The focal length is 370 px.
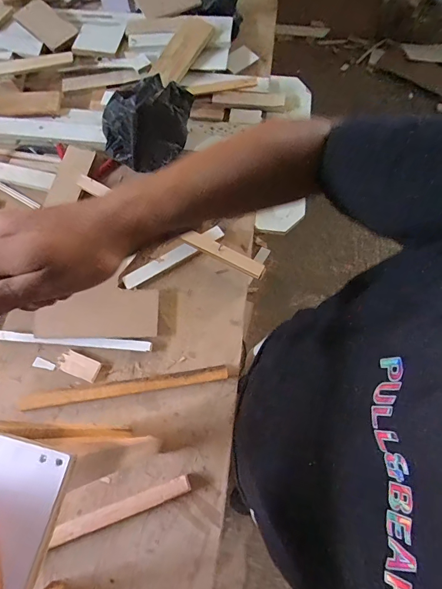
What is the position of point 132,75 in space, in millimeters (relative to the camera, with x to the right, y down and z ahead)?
(-241, -598, 1005)

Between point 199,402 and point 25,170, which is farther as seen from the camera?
point 25,170

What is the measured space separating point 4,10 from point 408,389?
1.414 m

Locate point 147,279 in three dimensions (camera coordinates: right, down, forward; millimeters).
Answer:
(-162, -33, 822)

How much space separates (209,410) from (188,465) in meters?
0.108

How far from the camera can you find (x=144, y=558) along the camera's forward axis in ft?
2.173

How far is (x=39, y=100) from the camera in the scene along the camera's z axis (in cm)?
97.3

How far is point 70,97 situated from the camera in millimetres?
1047

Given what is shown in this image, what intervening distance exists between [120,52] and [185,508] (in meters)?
1.112

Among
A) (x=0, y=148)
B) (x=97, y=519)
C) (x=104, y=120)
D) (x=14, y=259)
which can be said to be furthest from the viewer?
(x=0, y=148)

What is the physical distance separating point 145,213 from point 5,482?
8.97 inches

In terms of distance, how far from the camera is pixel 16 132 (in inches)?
37.81

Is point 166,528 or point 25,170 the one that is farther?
point 25,170

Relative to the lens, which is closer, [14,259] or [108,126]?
[14,259]

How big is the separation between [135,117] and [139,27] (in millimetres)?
412

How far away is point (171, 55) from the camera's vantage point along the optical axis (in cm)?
99.5

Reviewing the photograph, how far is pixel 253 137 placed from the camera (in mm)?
965

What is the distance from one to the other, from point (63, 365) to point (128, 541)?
0.350 meters

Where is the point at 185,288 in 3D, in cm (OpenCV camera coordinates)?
(-8.0, -1.5, 83.1)

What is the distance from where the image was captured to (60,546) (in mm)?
661

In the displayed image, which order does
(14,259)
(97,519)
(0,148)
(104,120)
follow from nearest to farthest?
1. (14,259)
2. (97,519)
3. (104,120)
4. (0,148)

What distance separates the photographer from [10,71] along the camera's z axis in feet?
3.318

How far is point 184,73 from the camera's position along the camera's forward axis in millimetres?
1018
